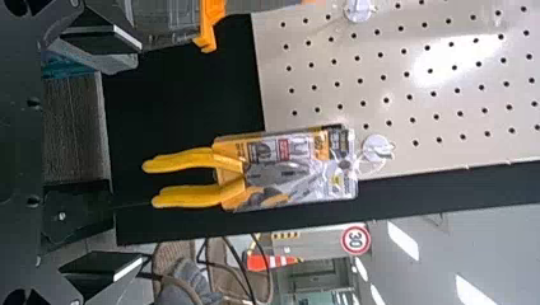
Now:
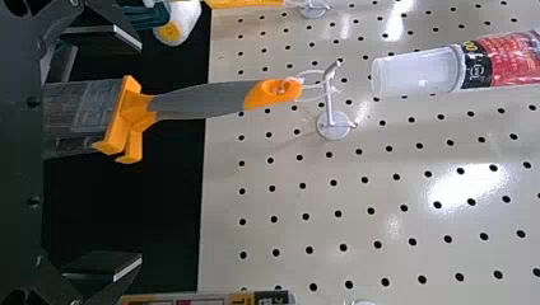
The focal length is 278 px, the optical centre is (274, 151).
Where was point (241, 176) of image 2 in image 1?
[286, 56]
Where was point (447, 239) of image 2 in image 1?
[433, 94]
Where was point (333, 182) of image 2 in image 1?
[356, 58]
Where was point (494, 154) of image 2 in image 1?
[481, 29]
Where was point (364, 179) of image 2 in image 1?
[380, 54]
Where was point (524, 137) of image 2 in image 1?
[505, 13]
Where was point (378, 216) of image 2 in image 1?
[389, 81]
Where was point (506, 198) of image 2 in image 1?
[479, 63]
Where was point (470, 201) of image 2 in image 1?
[454, 67]
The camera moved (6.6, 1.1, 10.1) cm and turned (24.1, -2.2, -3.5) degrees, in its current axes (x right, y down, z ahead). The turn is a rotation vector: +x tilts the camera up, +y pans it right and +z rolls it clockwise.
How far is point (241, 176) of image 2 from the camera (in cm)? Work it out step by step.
Same point in image 1: (286, 56)
Lens distortion: small
Corrected for the turn = (286, 56) rotated by (-24.1, 2.2, 3.5) degrees = (298, 178)
Shift in x = 298 - 241 = 57 px
Pixels from centre = 298 - 274 = 24 px
Depth = (focal length * move right - pixels from centre * move ahead) / shift = (278 * 6.6 - 24 * 10.1) / 57 = (1834.8 - 242.4) / 57 = 1592.4 / 57 = 27.9 cm
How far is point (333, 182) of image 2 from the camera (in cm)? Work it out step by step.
Same point in image 1: (356, 58)
Lens distortion: small
Corrected for the turn = (356, 58) rotated by (-24.1, 2.2, 3.5) degrees = (366, 183)
Shift in x = 366 - 333 = 33 px
Pixels from centre = 366 - 274 = 92 px
Depth = (focal length * move right - pixels from centre * move ahead) / shift = (278 * 6.6 - 92 * 10.1) / 33 = (1834.8 - 929.2) / 33 = 905.6 / 33 = 27.4 cm
